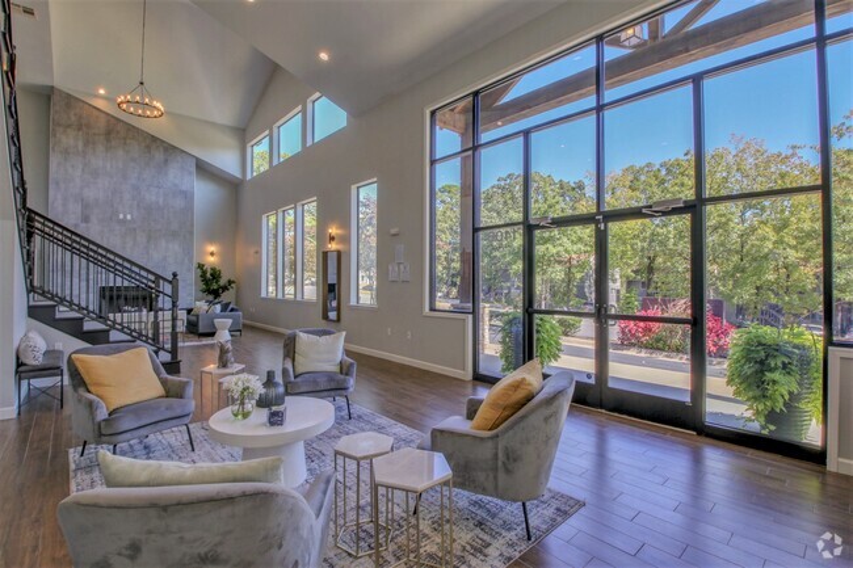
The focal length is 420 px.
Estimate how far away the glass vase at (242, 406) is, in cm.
293.4
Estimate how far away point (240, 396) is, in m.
2.93
